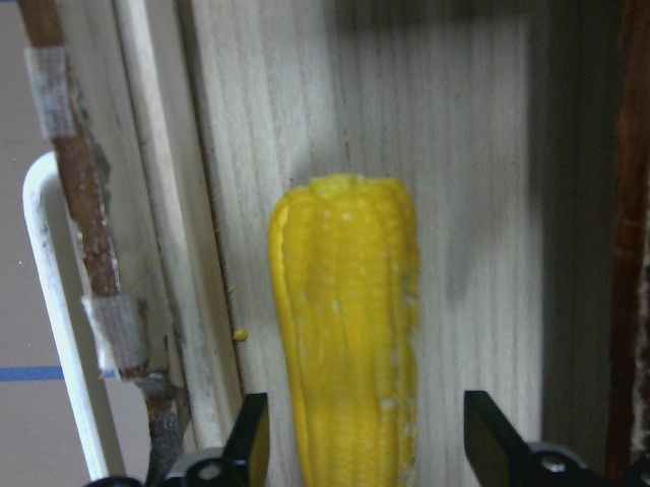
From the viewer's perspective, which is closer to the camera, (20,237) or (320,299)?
(320,299)

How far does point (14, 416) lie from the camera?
0.324 metres

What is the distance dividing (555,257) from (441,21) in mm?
105

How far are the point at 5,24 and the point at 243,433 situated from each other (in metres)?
0.290

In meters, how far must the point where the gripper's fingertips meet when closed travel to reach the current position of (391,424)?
0.012

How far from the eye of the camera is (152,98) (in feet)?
0.467

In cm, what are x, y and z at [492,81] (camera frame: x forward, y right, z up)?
(18.2, 6.3, 6.3)

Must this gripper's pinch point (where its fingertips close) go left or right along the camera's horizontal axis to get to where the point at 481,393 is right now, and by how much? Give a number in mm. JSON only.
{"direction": "right", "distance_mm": 36}

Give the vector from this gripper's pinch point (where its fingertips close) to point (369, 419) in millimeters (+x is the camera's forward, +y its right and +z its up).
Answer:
(1, 2, -2)

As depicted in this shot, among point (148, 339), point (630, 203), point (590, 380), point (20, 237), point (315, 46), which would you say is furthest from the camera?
point (20, 237)

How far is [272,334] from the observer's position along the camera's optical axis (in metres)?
0.199

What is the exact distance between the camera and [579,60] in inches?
7.13

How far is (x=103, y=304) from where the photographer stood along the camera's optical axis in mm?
122

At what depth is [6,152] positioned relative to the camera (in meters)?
0.291

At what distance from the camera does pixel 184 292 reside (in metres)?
0.154

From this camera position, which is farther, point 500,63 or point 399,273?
point 500,63

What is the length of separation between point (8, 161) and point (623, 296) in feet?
1.084

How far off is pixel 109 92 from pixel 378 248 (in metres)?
0.088

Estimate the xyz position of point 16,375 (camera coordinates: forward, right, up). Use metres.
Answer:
(0.319, -0.212, -0.089)

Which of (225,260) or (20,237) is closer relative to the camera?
(225,260)

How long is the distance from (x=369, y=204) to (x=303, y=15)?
8.1 centimetres

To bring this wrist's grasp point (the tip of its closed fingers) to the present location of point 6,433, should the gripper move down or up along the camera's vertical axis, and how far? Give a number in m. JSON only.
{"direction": "down", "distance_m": 0.074}

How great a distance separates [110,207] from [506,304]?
0.517ft

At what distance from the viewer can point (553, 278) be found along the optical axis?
0.198 meters

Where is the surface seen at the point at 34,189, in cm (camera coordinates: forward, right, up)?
(15.3, -9.5, 1.8)

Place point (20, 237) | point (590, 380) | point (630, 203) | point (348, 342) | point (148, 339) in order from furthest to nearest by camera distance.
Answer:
point (20, 237), point (590, 380), point (348, 342), point (148, 339), point (630, 203)

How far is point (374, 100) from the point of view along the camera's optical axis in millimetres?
182
